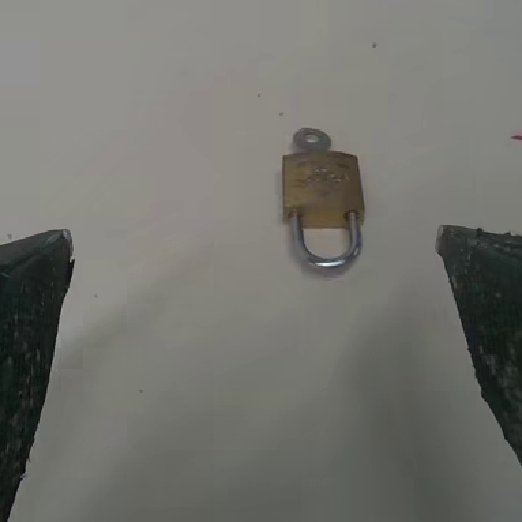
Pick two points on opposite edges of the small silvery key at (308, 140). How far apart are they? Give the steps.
Physical size ≈ 1.3 cm
Opposite edges: (293, 140), (330, 140)
Size in pixels = 330 - 293 = 37 px
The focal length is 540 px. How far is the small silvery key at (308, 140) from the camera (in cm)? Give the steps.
Depth = focal length × physical size / size in pixels = 540 × 1.3 / 37 = 19.0 cm
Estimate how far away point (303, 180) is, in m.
0.17
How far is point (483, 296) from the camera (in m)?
0.09
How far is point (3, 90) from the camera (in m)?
0.23
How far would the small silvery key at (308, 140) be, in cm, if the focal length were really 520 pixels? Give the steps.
Depth = focal length × physical size / size in pixels = 520 × 1.3 / 37 = 18.3 cm
